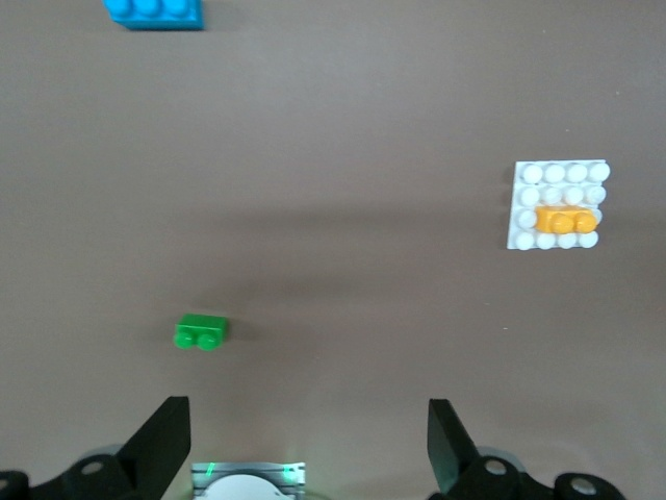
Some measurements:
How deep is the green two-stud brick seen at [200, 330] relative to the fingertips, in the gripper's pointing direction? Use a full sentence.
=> Along where the gripper points, the separation between its tips and the green two-stud brick seen at [200, 330] is 399 millimetres.
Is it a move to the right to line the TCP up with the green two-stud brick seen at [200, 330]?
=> no
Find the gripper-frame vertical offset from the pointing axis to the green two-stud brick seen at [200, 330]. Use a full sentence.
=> In the gripper's frame, the vertical correction needed to align with the green two-stud brick seen at [200, 330] is 81 millimetres down.
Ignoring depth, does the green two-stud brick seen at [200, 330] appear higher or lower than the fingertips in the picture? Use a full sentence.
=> In the picture, the green two-stud brick seen at [200, 330] appears higher than the fingertips.
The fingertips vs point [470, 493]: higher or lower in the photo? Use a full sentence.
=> The fingertips are higher in the photo.
